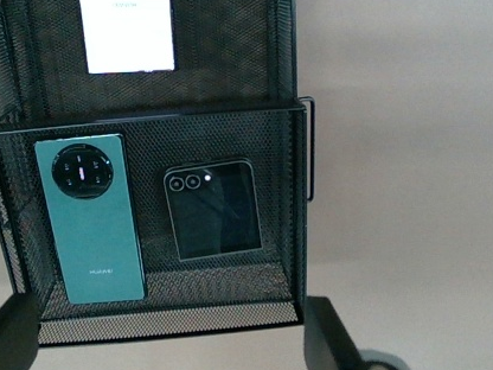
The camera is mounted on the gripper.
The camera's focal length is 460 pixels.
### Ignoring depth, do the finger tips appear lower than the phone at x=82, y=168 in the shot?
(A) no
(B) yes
B

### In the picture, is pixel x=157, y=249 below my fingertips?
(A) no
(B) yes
A

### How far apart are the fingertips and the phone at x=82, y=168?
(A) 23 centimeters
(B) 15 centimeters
A

